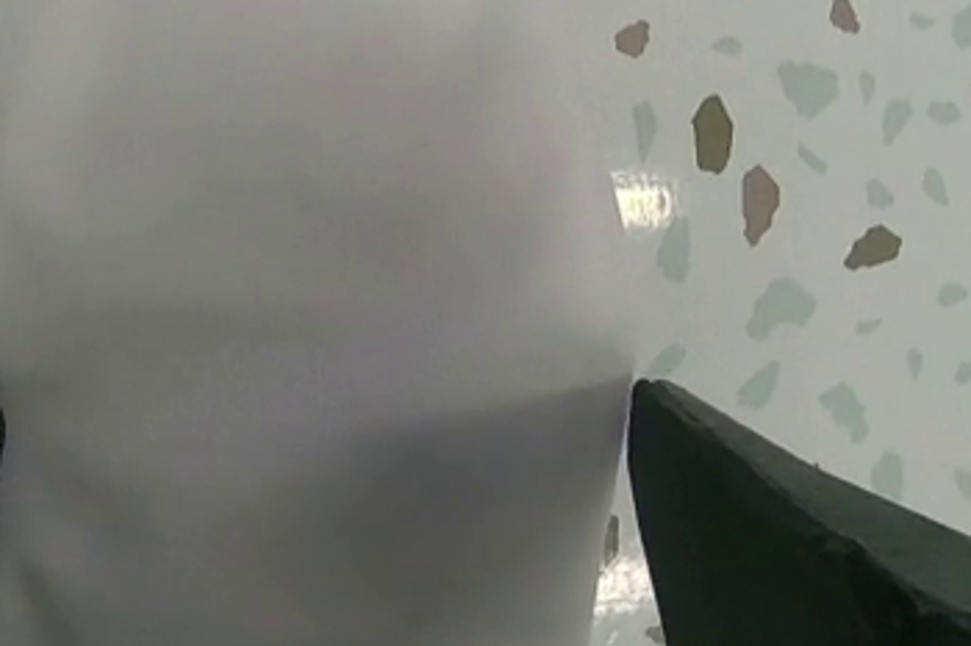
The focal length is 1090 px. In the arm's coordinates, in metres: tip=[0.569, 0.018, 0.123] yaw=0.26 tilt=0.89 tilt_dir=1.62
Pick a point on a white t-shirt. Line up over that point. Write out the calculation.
White t-shirt: pixel (18, 103)
Spot straight below the gripper: (298, 394)
Gap right in the image ≈ -0.039 m
Gap up in the image ≈ 0.040 m
Image right, in the arm's axes = (cos(yaw), sin(yaw)) = (cos(0.26), sin(0.26)) = (0.966, 0.257)
Image up, in the arm's axes = (-sin(yaw), cos(yaw)) = (-0.257, 0.966)
Move = gap right × image right + gap up × image up = -0.039 × (0.966, 0.257) + 0.040 × (-0.257, 0.966) = (-0.048, 0.029) m
Goal = tip + move = (0.569, 0.018) + (-0.048, 0.029) = (0.521, 0.047) m
Length of the move = √((-0.048)² + 0.029²) = 0.056 m
Lined up to begin with (within 0.02 m)? 0.056 ≥ 0.02, so no
